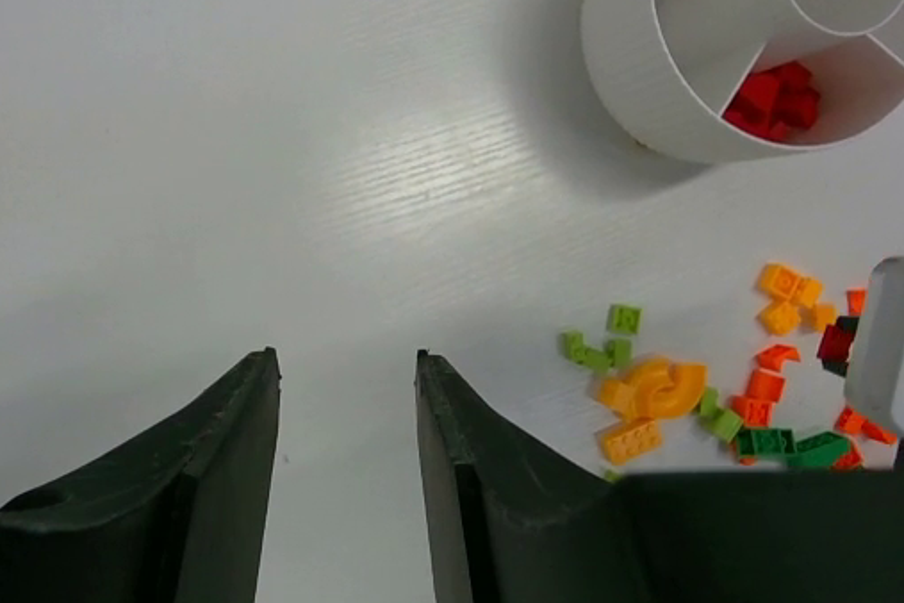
- Please say if the small red plastic brick at (767, 386) is on the left or right of the tool.
- Going by the photo, right.
- After going 9 cm forward, am I still short of the small red plastic brick at (767, 386)?
- yes
